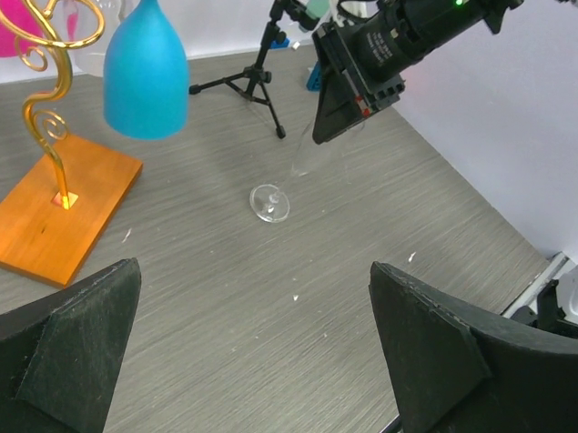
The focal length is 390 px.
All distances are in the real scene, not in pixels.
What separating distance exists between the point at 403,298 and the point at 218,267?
432 millimetres

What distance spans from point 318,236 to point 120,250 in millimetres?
292

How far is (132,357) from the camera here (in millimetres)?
424

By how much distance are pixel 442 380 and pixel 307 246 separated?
510mm

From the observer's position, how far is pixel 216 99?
0.73 m

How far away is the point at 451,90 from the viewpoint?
842 millimetres

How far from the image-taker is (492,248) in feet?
2.47

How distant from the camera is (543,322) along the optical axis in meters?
0.53

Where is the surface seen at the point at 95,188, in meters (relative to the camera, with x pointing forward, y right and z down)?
(0.503, -0.258, -0.037)

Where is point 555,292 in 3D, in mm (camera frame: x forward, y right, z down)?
(527, 342, 98)

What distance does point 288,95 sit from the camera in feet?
2.67

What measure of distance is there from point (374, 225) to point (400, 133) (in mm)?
294

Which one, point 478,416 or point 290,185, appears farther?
point 290,185

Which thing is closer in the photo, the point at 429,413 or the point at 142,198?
the point at 429,413

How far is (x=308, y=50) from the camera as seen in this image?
951mm

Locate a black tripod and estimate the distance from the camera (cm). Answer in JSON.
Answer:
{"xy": [252, 80], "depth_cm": 71.4}

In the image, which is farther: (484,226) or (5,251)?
(484,226)

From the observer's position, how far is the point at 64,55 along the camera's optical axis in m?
0.31
